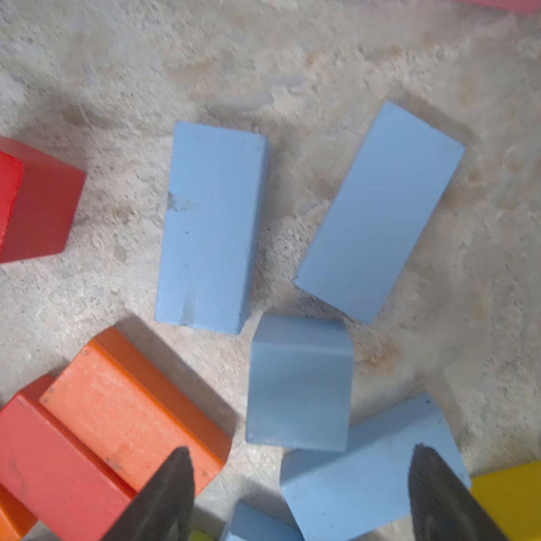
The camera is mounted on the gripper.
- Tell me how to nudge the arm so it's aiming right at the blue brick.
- 0.020 meters right / 0.036 meters down
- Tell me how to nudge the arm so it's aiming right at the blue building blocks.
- 0.030 meters left / 0.039 meters up
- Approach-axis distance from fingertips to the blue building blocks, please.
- 0.049 meters
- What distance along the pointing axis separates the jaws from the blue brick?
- 0.020 meters
